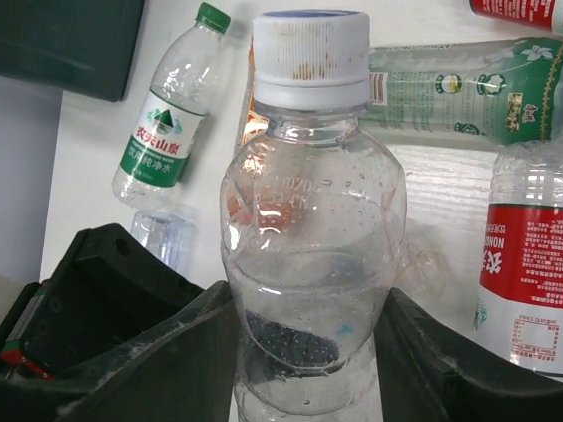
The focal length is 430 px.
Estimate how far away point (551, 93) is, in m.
0.230
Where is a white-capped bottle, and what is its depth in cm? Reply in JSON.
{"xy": [310, 200], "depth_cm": 10.7}
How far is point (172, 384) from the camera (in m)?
0.076
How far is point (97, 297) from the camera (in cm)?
17.5
